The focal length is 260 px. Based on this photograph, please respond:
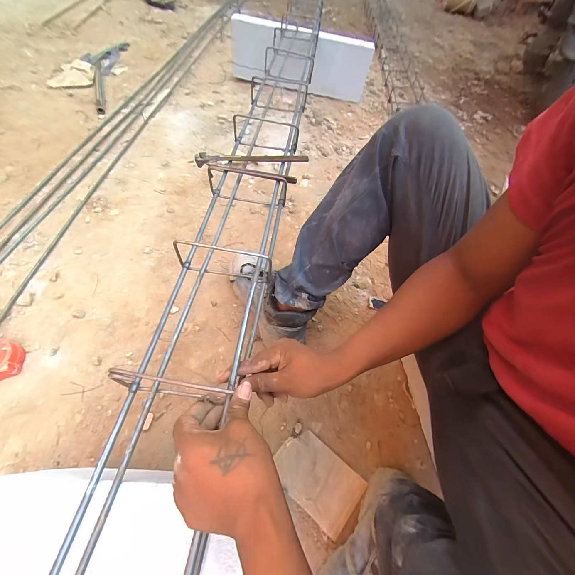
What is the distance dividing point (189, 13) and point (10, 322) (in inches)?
91.89

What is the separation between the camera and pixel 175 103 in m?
1.131

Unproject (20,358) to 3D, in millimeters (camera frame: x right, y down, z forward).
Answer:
(-533, 142, 523)

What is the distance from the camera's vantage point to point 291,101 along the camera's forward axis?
3.950 feet

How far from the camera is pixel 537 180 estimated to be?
0.812 feet

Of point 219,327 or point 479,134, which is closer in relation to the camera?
point 219,327

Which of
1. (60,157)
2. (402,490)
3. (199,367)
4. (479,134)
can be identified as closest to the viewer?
(402,490)

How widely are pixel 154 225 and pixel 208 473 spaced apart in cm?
70.0

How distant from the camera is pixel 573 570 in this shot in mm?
143

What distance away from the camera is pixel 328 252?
0.434 metres

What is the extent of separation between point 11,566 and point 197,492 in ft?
0.713

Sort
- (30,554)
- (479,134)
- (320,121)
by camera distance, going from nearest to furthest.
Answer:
1. (30,554)
2. (320,121)
3. (479,134)

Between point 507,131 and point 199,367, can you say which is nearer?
point 199,367

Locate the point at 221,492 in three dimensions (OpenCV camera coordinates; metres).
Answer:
(-0.049, 0.153, 0.195)

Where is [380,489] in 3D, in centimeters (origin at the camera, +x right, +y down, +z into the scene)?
(15.0, 32.5, 42.1)

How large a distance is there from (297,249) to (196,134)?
822 mm

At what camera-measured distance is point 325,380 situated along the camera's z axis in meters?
0.312

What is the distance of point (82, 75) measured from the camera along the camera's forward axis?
1163 millimetres

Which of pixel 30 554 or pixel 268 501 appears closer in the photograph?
pixel 268 501

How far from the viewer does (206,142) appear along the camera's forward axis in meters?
0.974

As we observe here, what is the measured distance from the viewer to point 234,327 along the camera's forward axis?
1.962 feet

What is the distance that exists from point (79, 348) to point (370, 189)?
63.6cm

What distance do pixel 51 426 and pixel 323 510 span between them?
505mm
